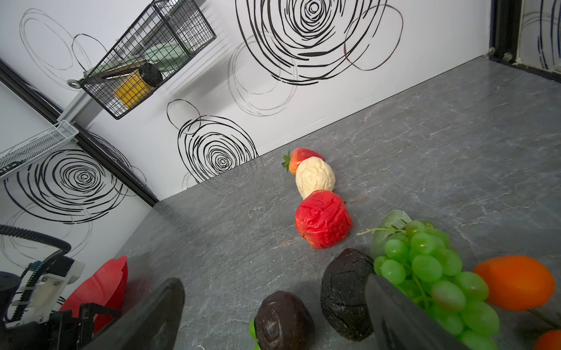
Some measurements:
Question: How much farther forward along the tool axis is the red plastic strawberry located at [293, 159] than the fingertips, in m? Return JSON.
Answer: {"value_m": 0.319}

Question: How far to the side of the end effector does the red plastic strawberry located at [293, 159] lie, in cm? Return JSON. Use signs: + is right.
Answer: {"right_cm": 4.5}

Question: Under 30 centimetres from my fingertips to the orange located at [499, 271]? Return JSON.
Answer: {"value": true}

